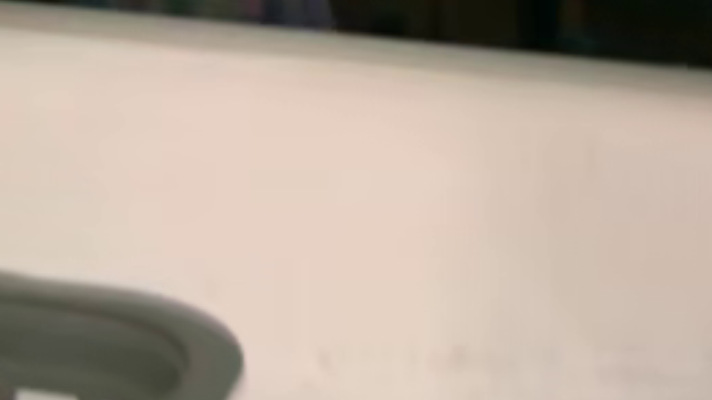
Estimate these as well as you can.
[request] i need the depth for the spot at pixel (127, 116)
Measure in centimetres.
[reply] 65.0 centimetres
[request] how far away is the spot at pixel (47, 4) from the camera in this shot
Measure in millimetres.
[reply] 663 millimetres
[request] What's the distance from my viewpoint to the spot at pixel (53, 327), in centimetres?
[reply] 35.3 centimetres
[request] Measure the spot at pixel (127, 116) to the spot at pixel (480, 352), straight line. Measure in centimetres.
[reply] 31.3 centimetres
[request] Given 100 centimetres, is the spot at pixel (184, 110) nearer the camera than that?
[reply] yes
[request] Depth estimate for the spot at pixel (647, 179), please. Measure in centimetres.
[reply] 65.0 centimetres
